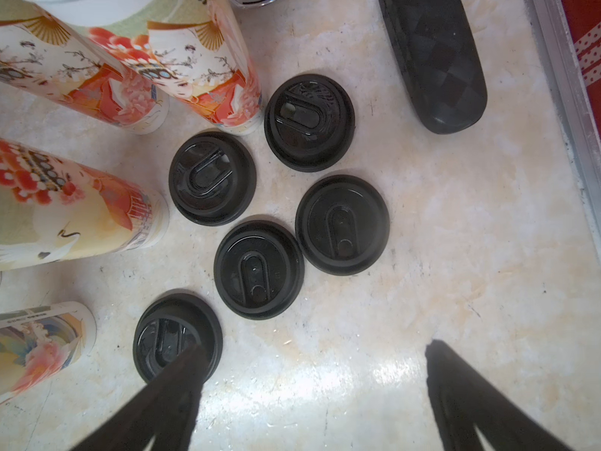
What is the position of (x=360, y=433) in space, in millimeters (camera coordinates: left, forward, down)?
(-57, 237, 182)

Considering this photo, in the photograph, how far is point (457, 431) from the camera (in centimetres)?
7.8

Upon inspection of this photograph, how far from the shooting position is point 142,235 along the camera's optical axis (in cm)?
24.1

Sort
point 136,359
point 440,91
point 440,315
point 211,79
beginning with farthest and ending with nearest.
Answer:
point 136,359 > point 440,315 > point 440,91 > point 211,79

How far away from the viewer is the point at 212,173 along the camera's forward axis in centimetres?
25.2

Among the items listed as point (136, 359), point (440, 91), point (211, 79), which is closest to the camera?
point (211, 79)

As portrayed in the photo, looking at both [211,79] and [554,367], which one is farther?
[554,367]

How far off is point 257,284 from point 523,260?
0.808 ft

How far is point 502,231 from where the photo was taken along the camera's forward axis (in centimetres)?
22.5

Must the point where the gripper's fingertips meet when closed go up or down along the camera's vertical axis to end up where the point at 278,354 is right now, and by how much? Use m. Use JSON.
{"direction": "down", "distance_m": 0.069}

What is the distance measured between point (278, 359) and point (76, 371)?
0.22 meters

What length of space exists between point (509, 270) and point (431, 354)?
19.3cm

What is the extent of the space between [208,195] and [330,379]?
0.668ft

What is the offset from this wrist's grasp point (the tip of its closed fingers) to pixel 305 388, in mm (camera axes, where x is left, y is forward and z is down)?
(-1, 151, 98)

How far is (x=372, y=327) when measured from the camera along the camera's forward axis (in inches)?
9.45

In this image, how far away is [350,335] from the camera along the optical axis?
243mm

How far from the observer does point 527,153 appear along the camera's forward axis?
22.5 centimetres

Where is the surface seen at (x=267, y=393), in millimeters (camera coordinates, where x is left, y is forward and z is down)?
(32, 252, 154)

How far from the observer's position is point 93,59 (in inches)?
7.50

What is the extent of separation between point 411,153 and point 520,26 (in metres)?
0.15

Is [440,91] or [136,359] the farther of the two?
[136,359]

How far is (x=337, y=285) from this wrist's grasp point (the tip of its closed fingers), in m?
0.15

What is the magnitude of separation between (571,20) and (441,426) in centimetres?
41.5

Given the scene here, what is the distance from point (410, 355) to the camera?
23.3cm

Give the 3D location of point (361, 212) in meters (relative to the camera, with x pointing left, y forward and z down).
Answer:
(-0.057, 0.231, -0.011)

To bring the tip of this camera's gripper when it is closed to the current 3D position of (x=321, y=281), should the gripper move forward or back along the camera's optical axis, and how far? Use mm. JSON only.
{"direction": "forward", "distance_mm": 154}
